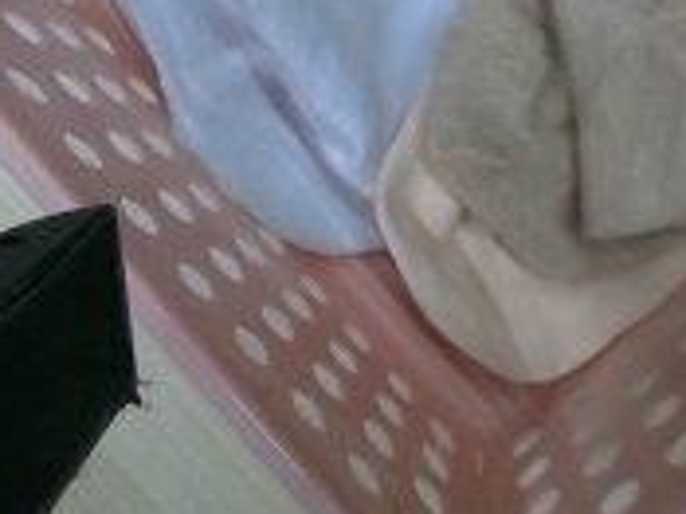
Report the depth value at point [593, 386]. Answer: 194 mm
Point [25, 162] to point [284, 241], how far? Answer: 75 mm
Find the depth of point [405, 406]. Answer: 195 mm
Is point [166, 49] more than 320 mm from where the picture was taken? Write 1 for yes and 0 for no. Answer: 0
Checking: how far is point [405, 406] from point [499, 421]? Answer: 33 mm
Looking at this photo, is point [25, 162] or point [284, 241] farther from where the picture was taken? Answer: Point [284, 241]
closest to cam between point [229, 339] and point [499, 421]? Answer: Point [229, 339]
